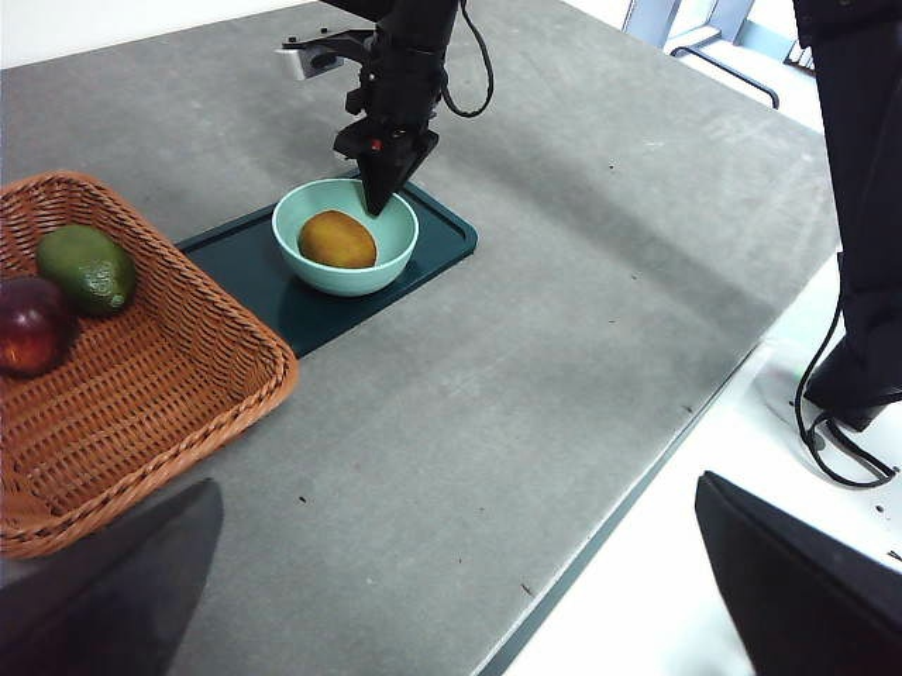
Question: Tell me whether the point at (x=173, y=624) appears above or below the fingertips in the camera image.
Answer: In the camera image, the point at (x=173, y=624) is below the fingertips.

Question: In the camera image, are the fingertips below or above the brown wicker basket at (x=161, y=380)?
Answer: In the camera image, the fingertips are below the brown wicker basket at (x=161, y=380).

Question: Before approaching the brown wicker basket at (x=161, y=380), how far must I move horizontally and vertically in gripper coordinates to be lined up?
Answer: The in-plane displacement from the gripper axis to the brown wicker basket at (x=161, y=380) amounts to 21.7 cm to the left and 11.9 cm down.

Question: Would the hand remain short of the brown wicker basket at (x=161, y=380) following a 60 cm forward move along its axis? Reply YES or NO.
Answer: NO

